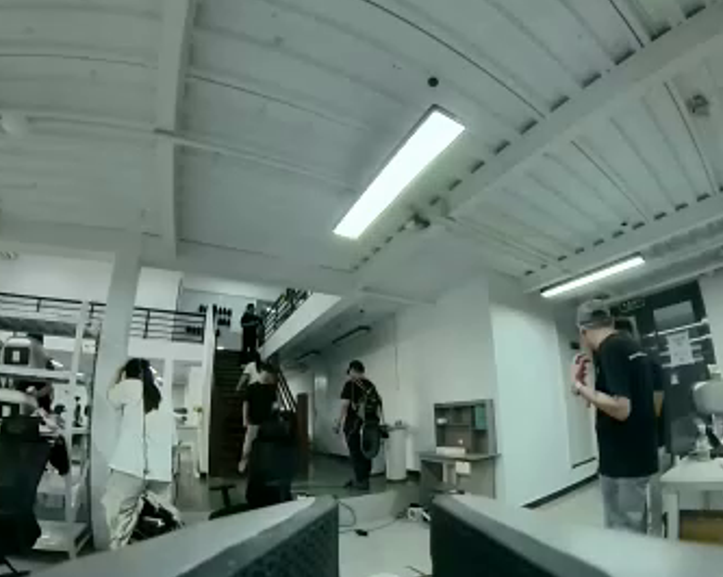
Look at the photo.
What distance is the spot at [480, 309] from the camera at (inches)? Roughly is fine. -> 148 in
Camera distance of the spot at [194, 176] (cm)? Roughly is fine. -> 239 cm
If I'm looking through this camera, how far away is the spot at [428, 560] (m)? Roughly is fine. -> 2.01 m
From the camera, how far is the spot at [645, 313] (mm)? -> 4008 mm
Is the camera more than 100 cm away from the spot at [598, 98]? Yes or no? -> yes
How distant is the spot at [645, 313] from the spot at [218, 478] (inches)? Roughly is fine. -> 270 in
